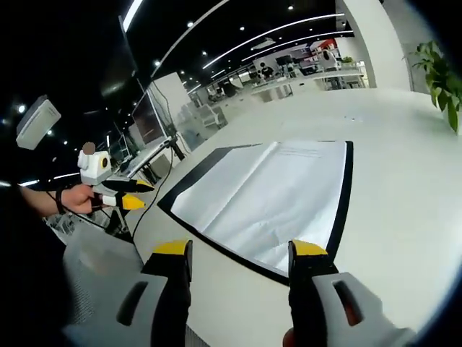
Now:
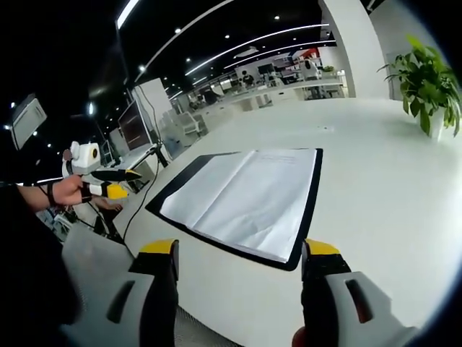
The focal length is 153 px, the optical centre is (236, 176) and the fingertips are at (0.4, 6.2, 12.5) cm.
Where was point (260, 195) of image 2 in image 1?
[284, 194]
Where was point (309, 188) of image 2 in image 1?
[341, 187]
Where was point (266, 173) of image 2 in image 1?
[290, 168]
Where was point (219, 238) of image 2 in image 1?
[232, 247]
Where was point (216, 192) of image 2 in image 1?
[232, 189]
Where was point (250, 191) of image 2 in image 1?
[271, 189]
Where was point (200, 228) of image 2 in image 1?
[211, 233]
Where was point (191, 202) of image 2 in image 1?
[204, 201]
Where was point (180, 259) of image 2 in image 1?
[193, 261]
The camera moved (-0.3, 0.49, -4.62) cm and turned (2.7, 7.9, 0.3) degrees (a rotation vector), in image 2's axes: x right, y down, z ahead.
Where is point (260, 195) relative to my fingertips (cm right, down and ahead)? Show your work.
In image 1: (284, 194)
Lens distortion: small
Without the rotation = (284, 194) rotated by (-2.7, -7.9, -0.3) degrees = (262, 200)
Parallax in y = 200 - 195 = 5 px, too small to triangulate
Depth ≈ 29.2 cm
Right of the camera = (x - centre x) × depth / focal length = (260 - 236) × 29.2 / 153 = 4.6 cm
Down from the camera = (y - centre y) × depth / focal length = (195 - 176) × 29.2 / 153 = 3.6 cm
From the fingertips = (right, down, depth) - fingertips = (4.6, 3.6, 29.2) - (0.4, 6.2, 12.5) = (4.2, -2.6, 16.7) cm
Is that point where the fingertips would close? no
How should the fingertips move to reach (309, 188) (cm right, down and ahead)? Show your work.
In image 1: (341, 187)
Lens distortion: too large to triangulate
Depth ≈ 26.1 cm
Right of the camera ≈ 13.5 cm
Down from the camera ≈ 2.1 cm
From the fingertips = (right, down, depth) - fingertips = (13.5, 2.1, 26.1) - (0.4, 6.2, 12.5) = (13.1, -4.1, 13.6) cm
Is that point where the fingertips would close? no
